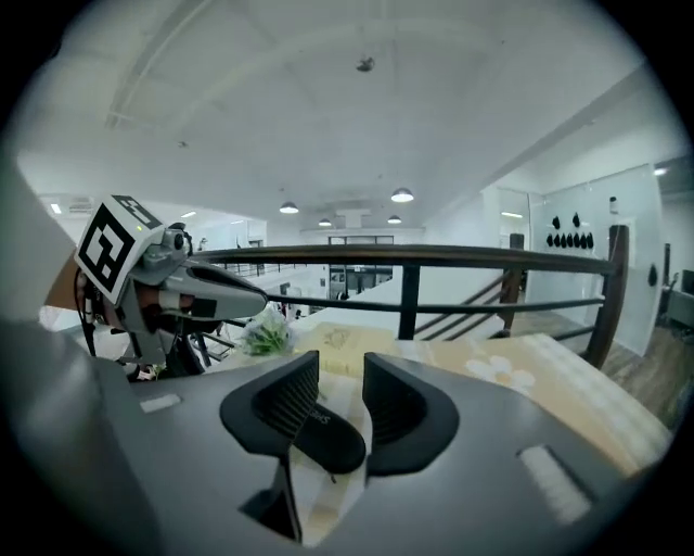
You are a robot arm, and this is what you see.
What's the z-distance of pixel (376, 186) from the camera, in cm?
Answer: Its depth is about 442.2 cm.
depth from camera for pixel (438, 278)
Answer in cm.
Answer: Its depth is about 189.2 cm.
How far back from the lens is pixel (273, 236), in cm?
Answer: The camera is 601.7 cm from pixel (273, 236).
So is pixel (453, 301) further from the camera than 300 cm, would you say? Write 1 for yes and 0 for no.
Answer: 0
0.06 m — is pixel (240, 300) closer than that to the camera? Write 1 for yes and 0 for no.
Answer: 0
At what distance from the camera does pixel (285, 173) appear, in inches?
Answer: Approximately 148.1 in.
